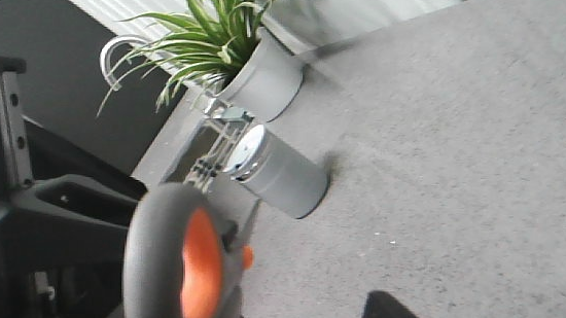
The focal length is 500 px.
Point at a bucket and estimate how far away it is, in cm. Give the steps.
Location: (262, 163)
Edge pixels: (236, 144), (317, 203)
Apparent size = sqrt((317 - 236)^2 + (203 - 144)^2) = 100 px
Actual size: about 14.7 cm
Distance = focal length * actual size / apparent size = 500 * 14.7 / 100 = 73.5 cm
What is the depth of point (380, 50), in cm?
87.1
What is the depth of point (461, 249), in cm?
46.2
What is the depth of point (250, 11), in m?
1.00
